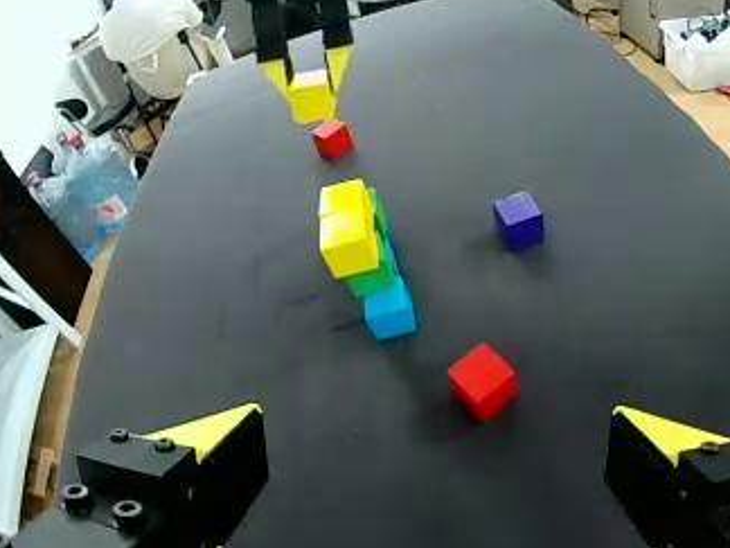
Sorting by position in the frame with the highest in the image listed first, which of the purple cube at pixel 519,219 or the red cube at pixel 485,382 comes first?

The purple cube.

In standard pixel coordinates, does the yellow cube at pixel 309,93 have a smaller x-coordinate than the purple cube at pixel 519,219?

Yes.

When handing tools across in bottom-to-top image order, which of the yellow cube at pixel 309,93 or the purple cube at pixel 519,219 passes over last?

The yellow cube.

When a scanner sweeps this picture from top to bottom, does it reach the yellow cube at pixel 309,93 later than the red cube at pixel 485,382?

No.

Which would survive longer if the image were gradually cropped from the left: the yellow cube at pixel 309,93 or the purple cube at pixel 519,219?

The purple cube.

